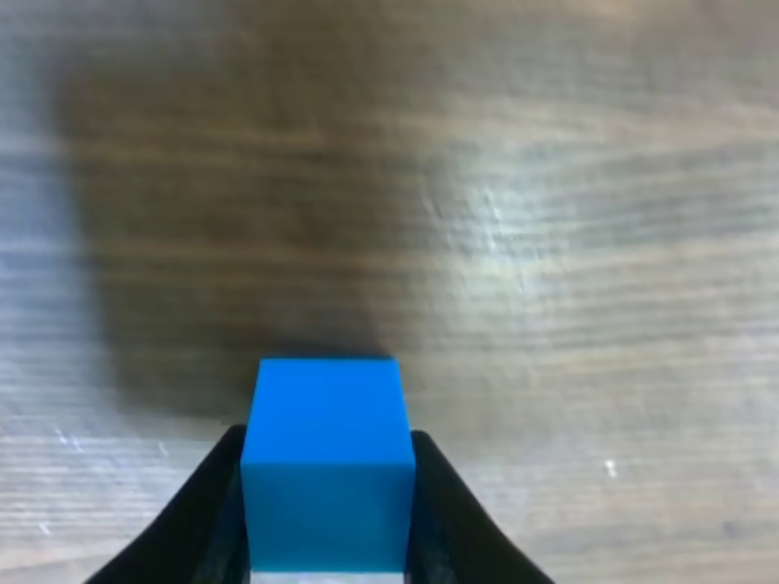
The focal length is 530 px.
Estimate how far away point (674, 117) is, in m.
0.081
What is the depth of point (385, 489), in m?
0.078
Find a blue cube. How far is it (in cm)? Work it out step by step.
Position in the image: (327, 455)
Edge pixels: (241, 465), (414, 465)
Size in pixels = 414 - 241 = 173 px
Actual size ≈ 2.5 cm
Distance from the camera = focal length × actual size / size in pixels = 530 × 2.5 / 173 = 7.7 cm
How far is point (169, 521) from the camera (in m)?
0.067
